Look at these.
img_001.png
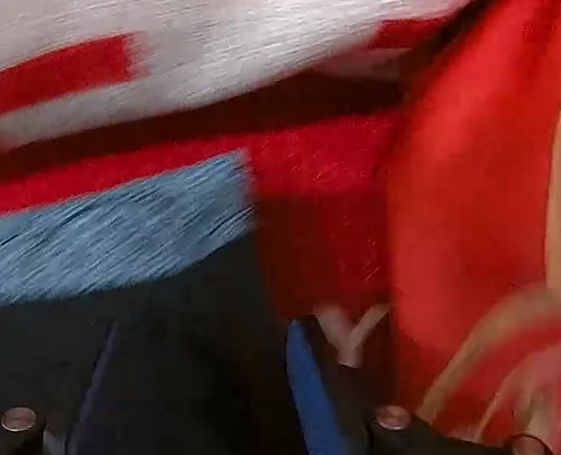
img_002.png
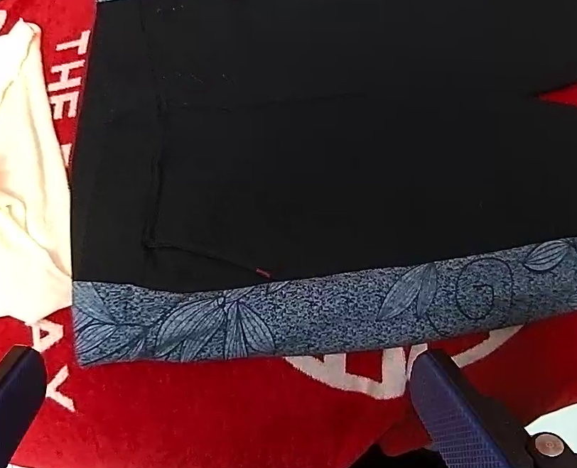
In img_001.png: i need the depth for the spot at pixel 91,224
15.5 cm
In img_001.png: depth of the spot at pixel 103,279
15.3 cm
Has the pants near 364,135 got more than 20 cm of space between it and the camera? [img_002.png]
Yes
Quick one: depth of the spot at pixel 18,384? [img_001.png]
13.9 cm
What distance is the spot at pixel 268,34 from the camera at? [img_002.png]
37.3 cm
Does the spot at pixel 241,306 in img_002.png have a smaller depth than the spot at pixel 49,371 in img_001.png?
No
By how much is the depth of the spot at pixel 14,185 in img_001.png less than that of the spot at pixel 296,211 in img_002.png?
17.0 cm
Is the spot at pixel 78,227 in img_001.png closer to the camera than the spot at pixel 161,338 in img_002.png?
Yes
